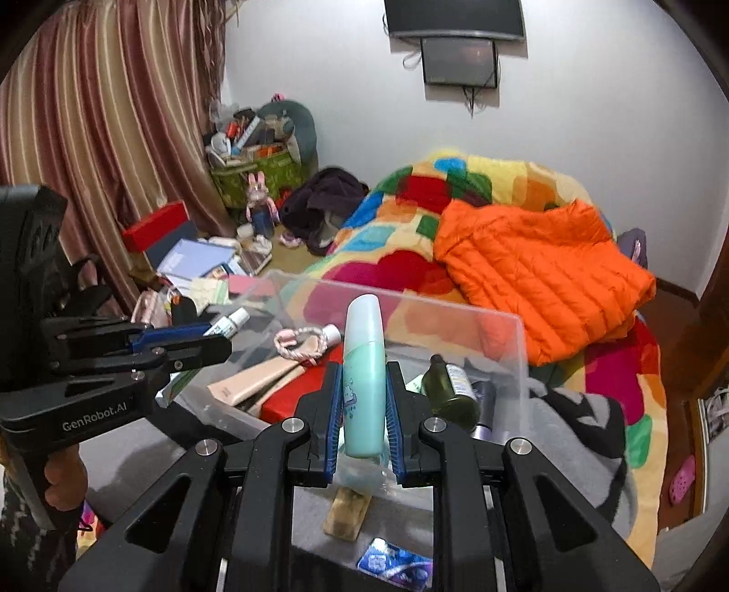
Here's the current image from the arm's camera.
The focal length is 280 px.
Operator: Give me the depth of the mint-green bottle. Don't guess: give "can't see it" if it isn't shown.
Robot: about 104 millimetres
